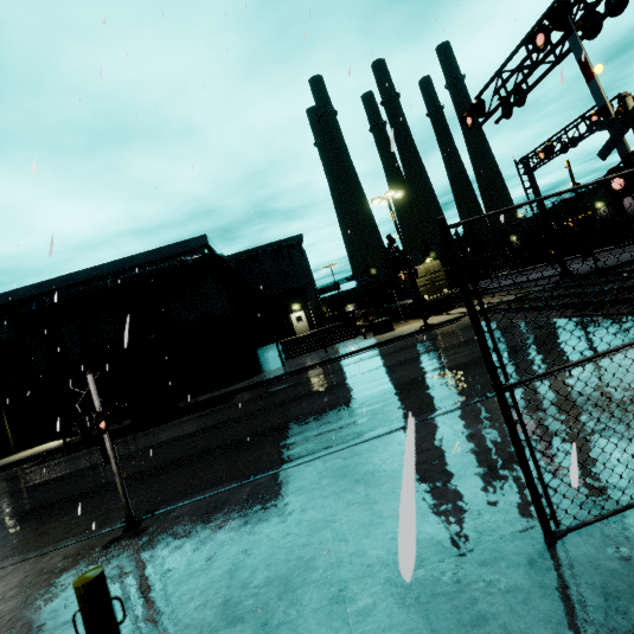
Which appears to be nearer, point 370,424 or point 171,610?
point 171,610

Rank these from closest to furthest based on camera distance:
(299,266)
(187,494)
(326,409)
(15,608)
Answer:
1. (15,608)
2. (187,494)
3. (326,409)
4. (299,266)

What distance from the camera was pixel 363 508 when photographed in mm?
5118

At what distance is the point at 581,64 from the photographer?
28.7 feet

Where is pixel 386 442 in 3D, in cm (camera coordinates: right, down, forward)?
(128, 229, 712)

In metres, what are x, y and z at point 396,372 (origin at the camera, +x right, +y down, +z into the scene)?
(2.96, 2.06, 14.39)

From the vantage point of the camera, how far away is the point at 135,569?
543 centimetres

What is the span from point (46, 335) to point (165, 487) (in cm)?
2292

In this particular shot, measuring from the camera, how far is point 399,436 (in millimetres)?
7210

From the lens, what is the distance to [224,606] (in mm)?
4099

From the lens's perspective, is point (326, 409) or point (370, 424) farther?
point (326, 409)

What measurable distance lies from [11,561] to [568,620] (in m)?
8.83

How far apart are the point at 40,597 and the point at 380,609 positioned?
5.08 meters

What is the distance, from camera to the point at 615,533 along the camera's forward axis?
3.43 meters

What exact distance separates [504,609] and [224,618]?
262 cm

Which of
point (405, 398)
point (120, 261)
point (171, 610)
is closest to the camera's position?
point (171, 610)

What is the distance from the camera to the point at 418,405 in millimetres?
9582

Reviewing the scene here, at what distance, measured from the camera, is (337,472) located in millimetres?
6524

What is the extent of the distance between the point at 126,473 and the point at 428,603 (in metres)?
11.5

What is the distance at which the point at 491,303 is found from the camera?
25.1 m

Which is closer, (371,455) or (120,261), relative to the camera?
(371,455)

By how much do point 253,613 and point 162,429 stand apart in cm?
1616

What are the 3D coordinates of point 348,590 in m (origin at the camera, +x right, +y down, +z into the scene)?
(0.30, 2.60, 3.76)
